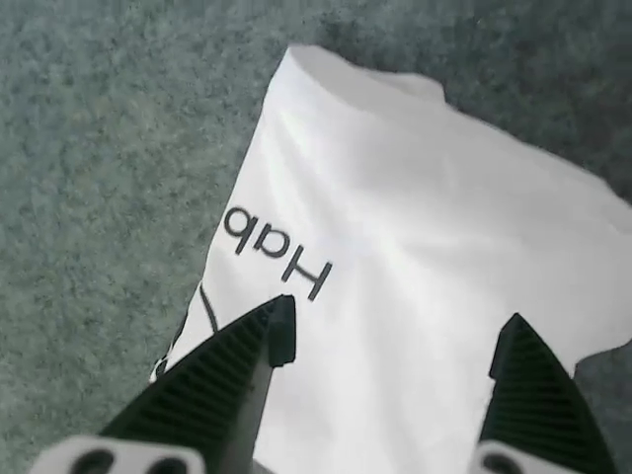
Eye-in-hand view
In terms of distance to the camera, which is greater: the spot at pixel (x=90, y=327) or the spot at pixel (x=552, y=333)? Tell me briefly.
The spot at pixel (x=90, y=327) is the more distant one.
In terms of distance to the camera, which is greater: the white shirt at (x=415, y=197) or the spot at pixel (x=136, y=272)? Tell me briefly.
The spot at pixel (x=136, y=272) is the more distant one.
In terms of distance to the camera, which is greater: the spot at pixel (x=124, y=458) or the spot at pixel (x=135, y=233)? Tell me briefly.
The spot at pixel (x=135, y=233) is the more distant one.
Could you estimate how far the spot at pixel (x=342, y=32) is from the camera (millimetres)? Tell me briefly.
181 mm.
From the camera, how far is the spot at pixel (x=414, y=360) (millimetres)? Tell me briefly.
189 mm, roughly.
